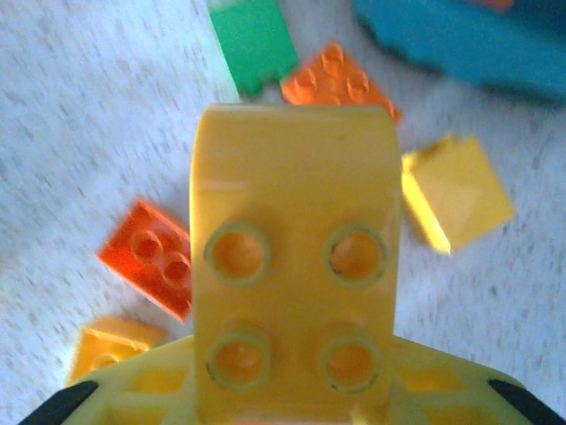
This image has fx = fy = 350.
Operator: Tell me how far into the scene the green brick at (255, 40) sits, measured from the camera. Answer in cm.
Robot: Depth: 15.6 centimetres.
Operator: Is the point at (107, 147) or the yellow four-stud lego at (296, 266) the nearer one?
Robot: That would be the yellow four-stud lego at (296, 266).
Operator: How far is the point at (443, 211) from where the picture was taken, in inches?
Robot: 5.5 inches, roughly.
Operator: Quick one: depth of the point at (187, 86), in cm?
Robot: 17.1 centimetres or so.
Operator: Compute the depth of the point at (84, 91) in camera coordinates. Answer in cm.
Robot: It's roughly 17.1 centimetres from the lens.
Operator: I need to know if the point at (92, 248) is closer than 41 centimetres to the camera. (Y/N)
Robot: Y
